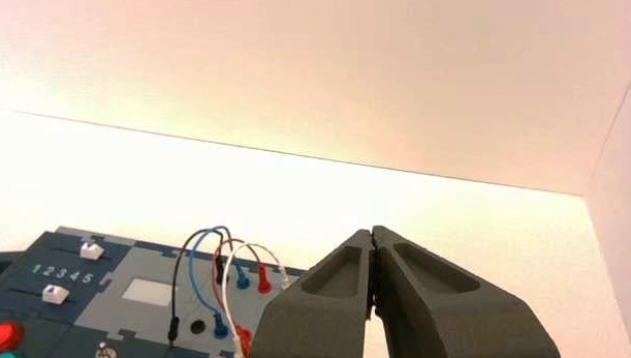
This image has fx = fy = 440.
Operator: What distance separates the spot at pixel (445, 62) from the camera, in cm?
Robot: 61 cm.
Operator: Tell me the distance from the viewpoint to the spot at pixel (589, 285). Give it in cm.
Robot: 54 cm.
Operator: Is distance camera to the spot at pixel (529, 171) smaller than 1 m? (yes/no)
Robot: Yes.
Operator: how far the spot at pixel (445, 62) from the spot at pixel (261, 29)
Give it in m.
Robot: 0.27 m.
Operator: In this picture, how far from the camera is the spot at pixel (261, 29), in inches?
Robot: 26 in.
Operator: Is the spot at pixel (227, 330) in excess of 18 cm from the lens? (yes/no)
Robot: Yes.
